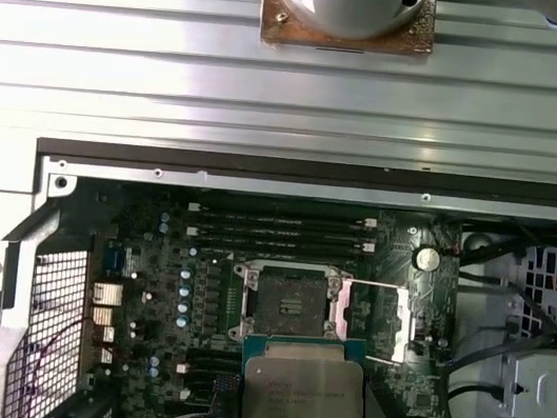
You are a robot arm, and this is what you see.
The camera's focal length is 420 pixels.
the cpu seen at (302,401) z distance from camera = 0.15 m
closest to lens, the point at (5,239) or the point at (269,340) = the point at (269,340)
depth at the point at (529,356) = 0.28 m
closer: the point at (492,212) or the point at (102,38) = the point at (492,212)
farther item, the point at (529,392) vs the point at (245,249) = the point at (245,249)
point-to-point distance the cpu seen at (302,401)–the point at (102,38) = 0.38 m
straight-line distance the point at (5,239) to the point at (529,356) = 0.33 m
